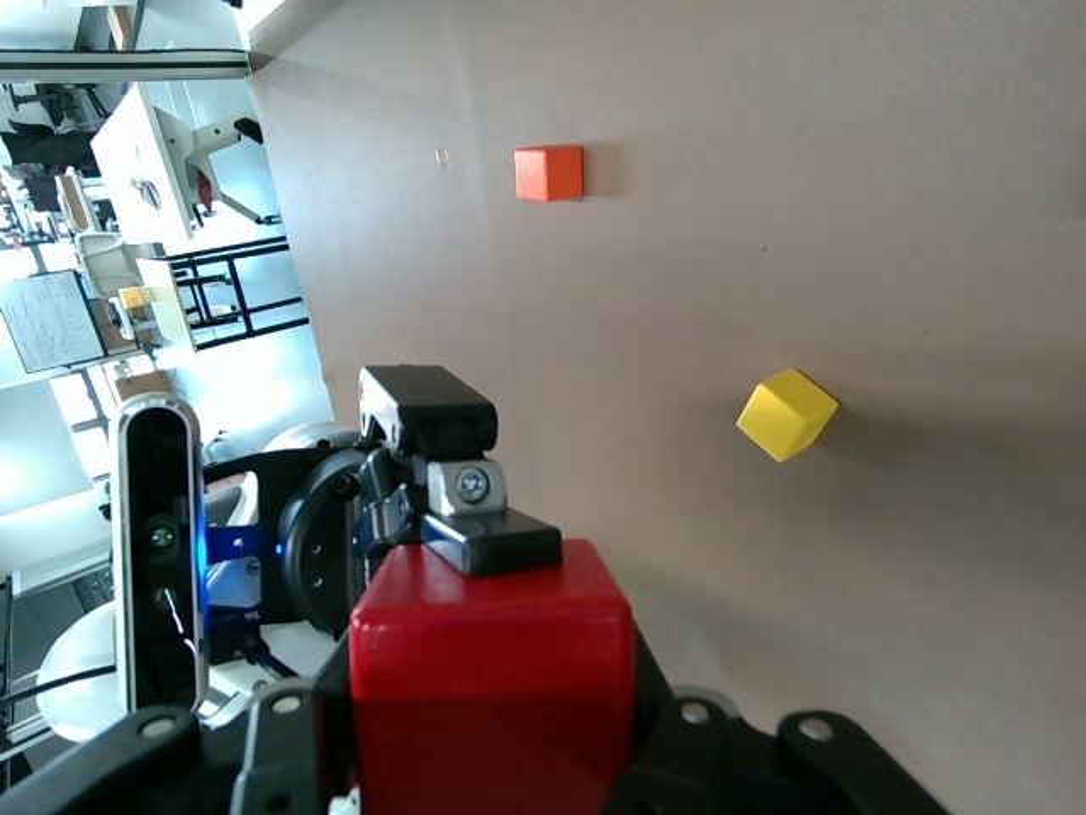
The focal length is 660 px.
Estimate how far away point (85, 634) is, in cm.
47.8
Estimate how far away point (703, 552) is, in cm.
70.2
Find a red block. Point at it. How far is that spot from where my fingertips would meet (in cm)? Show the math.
Where the fingertips would meet: pixel (504, 649), depth: about 16.4 cm
Red block: pixel (492, 683), depth: about 11.6 cm
Forward = object depth - fingertip depth = 11.6 - 16.4 = -4.8 cm
Right of the fingertips: about 0.1 cm
Down from the fingertips: about -1.1 cm
Distance = sqrt(forward^2 + right^2 + down^2) = sqrt((-4.8)^2 + 0.1^2 + (-1.1)^2) = 4.9 cm
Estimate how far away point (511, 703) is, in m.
0.116
